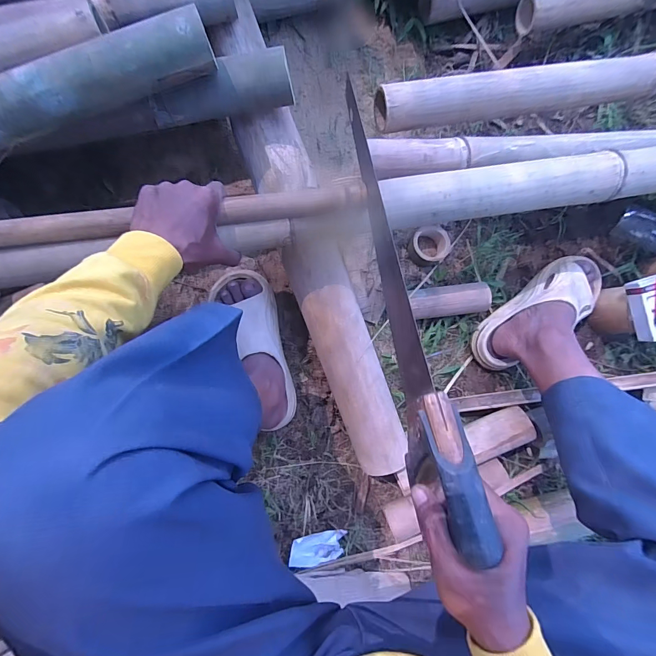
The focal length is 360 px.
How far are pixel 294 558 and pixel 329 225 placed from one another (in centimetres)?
53.5

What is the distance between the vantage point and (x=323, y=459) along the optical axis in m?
0.635

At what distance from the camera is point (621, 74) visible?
20.48 inches

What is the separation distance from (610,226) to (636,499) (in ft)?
1.733

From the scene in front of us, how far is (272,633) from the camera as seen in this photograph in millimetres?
279

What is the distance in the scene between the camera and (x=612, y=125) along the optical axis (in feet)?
2.220

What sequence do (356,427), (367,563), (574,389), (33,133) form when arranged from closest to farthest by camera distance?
(33,133) → (574,389) → (356,427) → (367,563)

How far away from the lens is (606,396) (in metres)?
0.460

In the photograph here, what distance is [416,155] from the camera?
50.7 cm

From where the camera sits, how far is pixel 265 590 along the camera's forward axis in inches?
10.78

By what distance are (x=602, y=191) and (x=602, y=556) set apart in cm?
42.4

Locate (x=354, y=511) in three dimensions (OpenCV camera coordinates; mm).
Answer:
(47, 323, 640)

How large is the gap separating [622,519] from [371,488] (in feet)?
1.219

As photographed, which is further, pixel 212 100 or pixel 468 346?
pixel 468 346

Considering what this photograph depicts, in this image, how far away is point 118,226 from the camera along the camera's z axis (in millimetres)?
400

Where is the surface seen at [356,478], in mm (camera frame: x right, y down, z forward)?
(50, 267, 644)

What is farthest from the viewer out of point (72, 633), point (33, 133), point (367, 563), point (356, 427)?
point (367, 563)

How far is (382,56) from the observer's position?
67.1 cm

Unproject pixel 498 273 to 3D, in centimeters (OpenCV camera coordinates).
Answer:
(30.9, -9.9, 65.9)

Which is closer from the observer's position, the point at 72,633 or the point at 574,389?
the point at 72,633

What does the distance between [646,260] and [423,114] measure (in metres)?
0.513

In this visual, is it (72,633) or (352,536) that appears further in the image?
(352,536)
